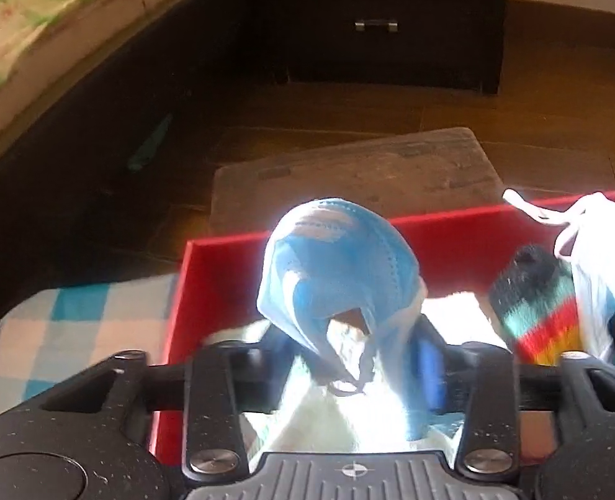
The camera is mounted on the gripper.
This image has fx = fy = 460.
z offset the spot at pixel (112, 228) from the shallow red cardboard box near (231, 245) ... 535 millimeters
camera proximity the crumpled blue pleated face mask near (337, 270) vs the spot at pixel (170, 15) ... the crumpled blue pleated face mask near (337, 270)
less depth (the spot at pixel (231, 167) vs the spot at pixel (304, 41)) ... the spot at pixel (231, 167)
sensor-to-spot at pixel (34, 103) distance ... 473 millimeters
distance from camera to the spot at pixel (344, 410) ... 202 millimeters
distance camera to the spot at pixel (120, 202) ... 868 millimeters
